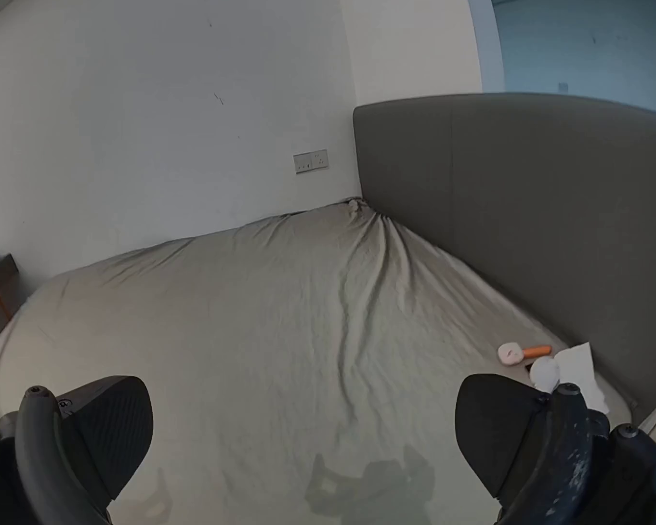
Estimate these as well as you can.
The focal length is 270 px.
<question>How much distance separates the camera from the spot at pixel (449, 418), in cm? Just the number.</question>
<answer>40.7</answer>
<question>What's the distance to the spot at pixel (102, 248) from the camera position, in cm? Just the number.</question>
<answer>114.6</answer>
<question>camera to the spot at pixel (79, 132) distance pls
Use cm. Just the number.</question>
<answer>85.5</answer>
